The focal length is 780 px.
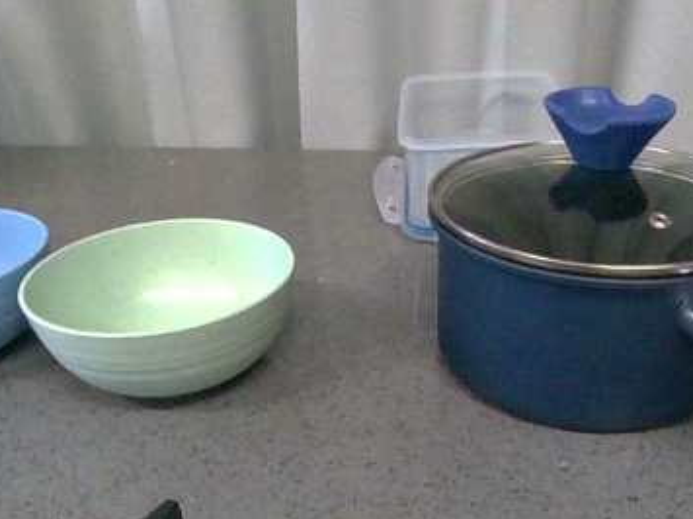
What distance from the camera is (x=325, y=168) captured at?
0.731 metres

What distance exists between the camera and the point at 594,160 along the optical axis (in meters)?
0.360

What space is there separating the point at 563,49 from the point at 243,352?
47.0 centimetres

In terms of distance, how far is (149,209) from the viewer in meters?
0.656

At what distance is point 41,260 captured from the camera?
412 millimetres

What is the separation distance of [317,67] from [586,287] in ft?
1.618

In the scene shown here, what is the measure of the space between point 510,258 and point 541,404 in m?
0.075

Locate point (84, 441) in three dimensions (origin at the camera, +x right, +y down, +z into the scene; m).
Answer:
(-0.122, 0.086, 0.368)

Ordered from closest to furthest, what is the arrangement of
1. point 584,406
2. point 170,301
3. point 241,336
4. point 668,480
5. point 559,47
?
point 668,480 < point 584,406 < point 241,336 < point 170,301 < point 559,47

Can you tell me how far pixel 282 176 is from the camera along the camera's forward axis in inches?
28.11

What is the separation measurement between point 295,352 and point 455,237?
12.7 cm

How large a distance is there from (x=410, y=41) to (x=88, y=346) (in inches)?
19.25

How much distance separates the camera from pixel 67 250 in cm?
42.5

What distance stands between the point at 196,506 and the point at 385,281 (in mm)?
223

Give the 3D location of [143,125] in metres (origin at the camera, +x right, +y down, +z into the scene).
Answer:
(-0.199, -0.130, 0.814)

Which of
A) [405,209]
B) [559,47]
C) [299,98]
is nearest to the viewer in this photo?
[405,209]

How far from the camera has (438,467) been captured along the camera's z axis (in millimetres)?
334

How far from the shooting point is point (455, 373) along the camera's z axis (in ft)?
1.282

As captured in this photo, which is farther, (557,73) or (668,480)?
(557,73)

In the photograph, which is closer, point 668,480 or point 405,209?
point 668,480

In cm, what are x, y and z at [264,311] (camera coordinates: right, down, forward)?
(-3.9, 2.5, 37.8)

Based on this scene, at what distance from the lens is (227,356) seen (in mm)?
372

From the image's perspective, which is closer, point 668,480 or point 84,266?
point 668,480
